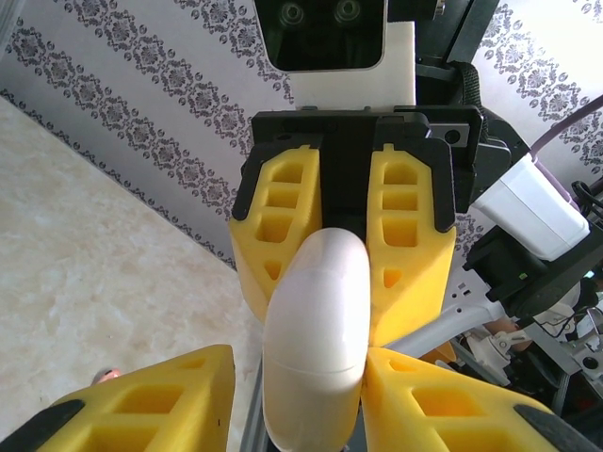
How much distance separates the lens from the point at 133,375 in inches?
2.86

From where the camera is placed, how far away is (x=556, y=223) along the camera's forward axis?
0.34m

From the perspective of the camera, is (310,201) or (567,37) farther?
(567,37)

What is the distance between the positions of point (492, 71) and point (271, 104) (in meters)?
0.38

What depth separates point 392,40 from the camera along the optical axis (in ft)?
0.44

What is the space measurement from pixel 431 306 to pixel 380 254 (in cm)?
2.4

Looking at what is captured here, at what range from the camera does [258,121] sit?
0.15 meters

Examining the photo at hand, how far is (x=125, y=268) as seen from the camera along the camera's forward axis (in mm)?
544

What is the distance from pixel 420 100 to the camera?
241 millimetres

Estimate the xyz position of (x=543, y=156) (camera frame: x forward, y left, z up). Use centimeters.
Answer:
(67.6, -45.7, 13.3)

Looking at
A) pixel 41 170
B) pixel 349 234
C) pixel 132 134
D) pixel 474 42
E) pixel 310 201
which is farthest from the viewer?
pixel 132 134

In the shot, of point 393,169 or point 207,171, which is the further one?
point 207,171

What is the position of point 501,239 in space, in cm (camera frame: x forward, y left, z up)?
(43.2, -24.2, -1.2)

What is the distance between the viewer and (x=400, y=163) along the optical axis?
4.84 inches

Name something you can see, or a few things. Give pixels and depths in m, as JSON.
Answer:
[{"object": "white case", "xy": [316, 301], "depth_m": 0.071}]

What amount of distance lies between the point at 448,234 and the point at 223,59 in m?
0.64

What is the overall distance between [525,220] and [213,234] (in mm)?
594

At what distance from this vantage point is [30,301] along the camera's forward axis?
0.41m
